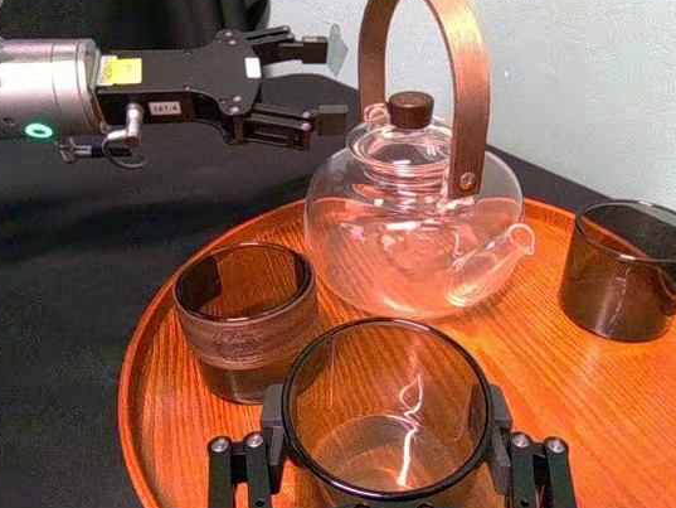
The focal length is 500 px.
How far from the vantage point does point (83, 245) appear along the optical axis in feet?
1.364

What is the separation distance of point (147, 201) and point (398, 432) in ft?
1.184

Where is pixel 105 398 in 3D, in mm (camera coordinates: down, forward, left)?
(80, 279, 128)

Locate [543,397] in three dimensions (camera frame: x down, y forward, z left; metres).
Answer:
(0.075, 0.253, -0.107)

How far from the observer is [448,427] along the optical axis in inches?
7.41

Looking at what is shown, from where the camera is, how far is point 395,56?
655 millimetres

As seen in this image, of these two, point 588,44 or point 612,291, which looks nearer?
point 612,291

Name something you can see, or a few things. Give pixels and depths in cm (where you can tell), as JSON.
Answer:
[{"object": "tray", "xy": [666, 426], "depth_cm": 23.1}, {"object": "glass", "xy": [388, 412]}]

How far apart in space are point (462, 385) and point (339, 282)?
0.448 feet

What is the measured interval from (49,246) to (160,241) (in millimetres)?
92

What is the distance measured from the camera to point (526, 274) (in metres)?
0.339

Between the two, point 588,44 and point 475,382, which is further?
point 588,44

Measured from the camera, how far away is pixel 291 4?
2.818 ft

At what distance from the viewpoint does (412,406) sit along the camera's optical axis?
0.661ft

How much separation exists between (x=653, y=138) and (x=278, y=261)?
0.329 metres

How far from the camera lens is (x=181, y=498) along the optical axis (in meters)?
0.219

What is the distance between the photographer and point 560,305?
30.8 cm

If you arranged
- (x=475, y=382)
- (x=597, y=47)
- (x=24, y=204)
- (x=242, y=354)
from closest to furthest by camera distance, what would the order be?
(x=475, y=382) < (x=242, y=354) < (x=597, y=47) < (x=24, y=204)
